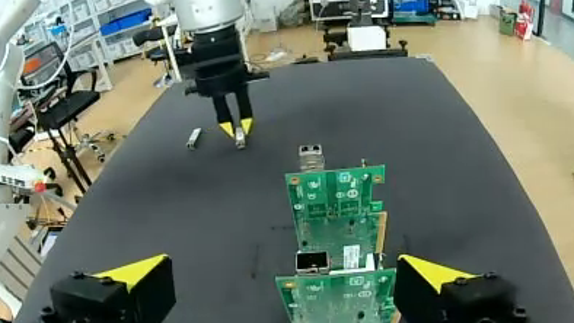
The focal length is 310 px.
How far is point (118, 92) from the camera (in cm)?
305.1
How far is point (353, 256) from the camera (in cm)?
24.7
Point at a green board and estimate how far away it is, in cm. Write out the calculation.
Location: (338, 220)
Edges: (294, 223), (384, 215)
Size in the image = √((384 − 294)² + (223 − 215)²) = 90 px
Real size ≈ 6.6 cm
Distance from the camera = focal length × real size / size in the image = 310 × 6.6 / 90 = 22.7 cm
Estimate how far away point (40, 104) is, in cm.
105.5
